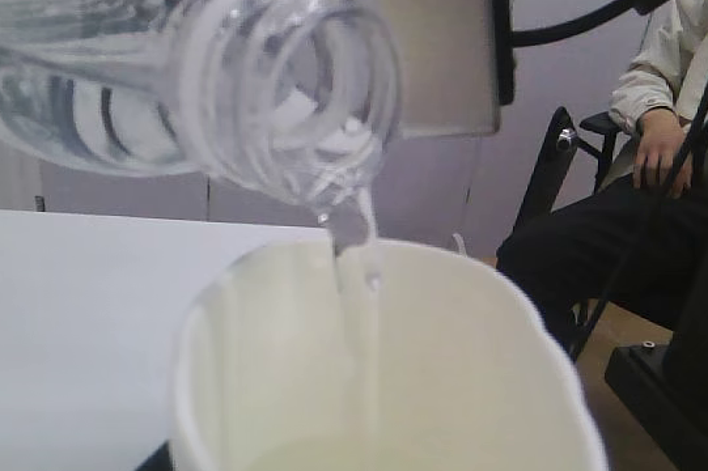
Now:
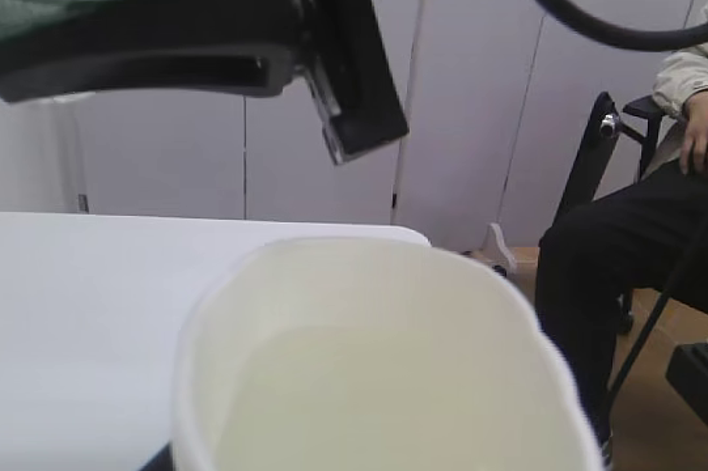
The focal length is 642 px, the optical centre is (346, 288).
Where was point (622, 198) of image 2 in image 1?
[578, 209]
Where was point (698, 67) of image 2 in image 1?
[651, 85]
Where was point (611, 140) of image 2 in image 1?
[568, 154]
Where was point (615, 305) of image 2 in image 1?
[570, 315]
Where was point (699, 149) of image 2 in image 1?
[651, 165]
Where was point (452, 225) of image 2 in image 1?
[415, 234]
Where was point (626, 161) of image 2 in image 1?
[582, 175]
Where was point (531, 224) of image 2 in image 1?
[490, 235]
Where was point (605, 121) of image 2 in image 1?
[562, 135]
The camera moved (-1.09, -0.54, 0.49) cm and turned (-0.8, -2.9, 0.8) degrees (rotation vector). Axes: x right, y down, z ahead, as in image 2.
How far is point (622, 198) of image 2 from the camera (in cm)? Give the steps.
In image 1: (578, 209)
Lens distortion: small
Without the rotation = (578, 209) rotated by (0.8, 2.9, -0.8) degrees = (615, 195)
Shift in x = 615 - 622 = -7 px, too small to triangulate
Depth by eye ≈ 105.5 cm
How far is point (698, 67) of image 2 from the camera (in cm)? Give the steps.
In image 1: (651, 85)
Lens distortion: small
Without the rotation = (651, 85) rotated by (0.8, 2.9, -0.8) degrees = (690, 65)
Shift in x = 690 - 698 = -8 px, too small to triangulate
Depth by eye ≈ 123.2 cm
